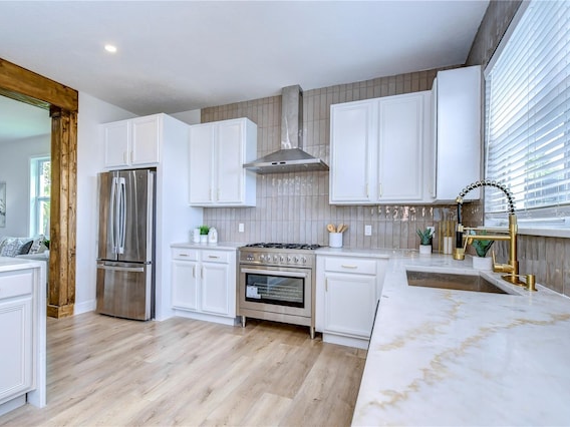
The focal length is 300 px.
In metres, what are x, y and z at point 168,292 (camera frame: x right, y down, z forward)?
(-1.34, 0.90, 3.43)

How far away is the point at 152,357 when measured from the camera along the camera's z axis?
2412 millimetres

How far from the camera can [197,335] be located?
2920 millimetres

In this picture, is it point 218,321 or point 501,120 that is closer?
point 501,120

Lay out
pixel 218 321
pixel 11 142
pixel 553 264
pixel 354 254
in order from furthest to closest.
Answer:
pixel 11 142, pixel 218 321, pixel 354 254, pixel 553 264

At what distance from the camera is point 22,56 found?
107 inches

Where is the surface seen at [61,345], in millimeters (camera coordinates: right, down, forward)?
(-1949, 1151, 2574)

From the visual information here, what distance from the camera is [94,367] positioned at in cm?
222

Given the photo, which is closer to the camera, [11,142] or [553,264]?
[553,264]

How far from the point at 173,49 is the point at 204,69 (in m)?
0.41

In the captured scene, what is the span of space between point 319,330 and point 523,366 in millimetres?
2456

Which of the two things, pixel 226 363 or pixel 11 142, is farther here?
pixel 11 142

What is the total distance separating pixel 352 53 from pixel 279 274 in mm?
2144

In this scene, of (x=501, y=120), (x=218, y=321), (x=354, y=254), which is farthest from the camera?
(x=218, y=321)

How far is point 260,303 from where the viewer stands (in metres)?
3.11

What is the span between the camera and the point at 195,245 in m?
3.44

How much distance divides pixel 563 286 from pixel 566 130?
580mm

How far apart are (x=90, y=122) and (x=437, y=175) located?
151 inches

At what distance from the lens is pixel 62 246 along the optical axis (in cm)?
333

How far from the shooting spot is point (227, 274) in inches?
127

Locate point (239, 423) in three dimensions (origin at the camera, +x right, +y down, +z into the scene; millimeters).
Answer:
(-253, 1157, 1668)

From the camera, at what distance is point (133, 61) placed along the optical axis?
9.30ft

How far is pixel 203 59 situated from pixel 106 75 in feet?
3.70
